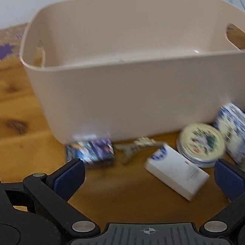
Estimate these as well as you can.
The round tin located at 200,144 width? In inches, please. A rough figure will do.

2 inches.

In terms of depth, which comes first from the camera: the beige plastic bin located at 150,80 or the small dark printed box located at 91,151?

The beige plastic bin.

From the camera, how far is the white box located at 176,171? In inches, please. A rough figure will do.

9 inches.

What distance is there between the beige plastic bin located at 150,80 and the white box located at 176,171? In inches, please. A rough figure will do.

4 inches.

